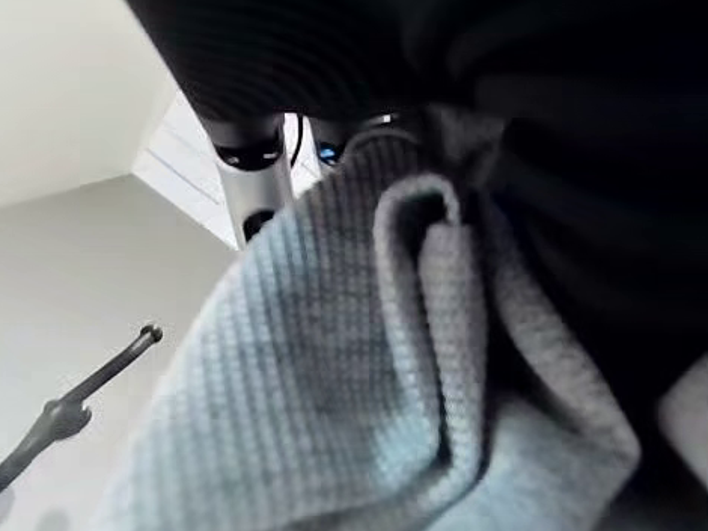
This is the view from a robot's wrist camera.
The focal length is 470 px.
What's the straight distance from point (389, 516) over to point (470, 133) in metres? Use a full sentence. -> As the crow flies, point (389, 516) to point (470, 133) is 0.057 m.
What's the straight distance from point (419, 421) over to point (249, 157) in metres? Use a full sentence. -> As the crow flies, point (419, 421) to point (249, 157) is 0.074 m.
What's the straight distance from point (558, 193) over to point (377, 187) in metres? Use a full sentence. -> As the crow flies, point (558, 193) to point (377, 187) is 0.028 m.
